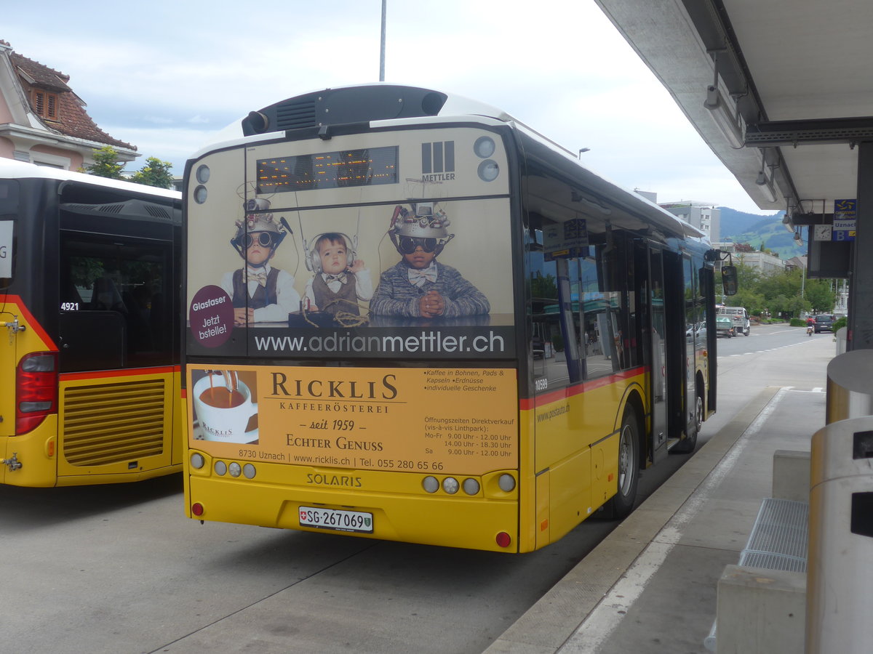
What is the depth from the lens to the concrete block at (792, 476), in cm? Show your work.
Edges: (790, 450), (790, 500)
Physical span across the view ≈ 34.9 cm
Span in pixels = 500 - 450 = 50 px
Focal length ≈ 850 px
Distance from the camera = focal length · physical span / span in pixels = 850 · 34.9 / 50 = 593.3 cm
